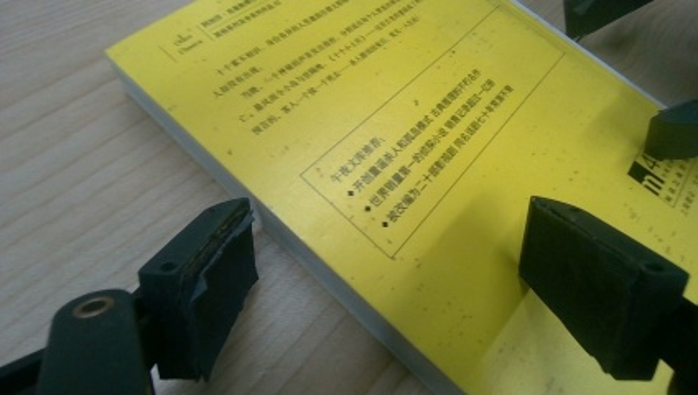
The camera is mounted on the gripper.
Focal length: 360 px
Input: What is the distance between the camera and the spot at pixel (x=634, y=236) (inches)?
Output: About 4.0 inches from the camera.
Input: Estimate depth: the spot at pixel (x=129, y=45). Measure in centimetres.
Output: The depth is 11.1 centimetres.
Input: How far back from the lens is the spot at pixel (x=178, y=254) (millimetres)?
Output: That's 65 millimetres.
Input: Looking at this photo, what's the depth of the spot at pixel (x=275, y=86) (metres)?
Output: 0.101 metres, roughly.
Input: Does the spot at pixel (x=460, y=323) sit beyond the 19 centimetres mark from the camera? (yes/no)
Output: No.
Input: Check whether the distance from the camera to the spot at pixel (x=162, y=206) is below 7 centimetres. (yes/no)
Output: No.
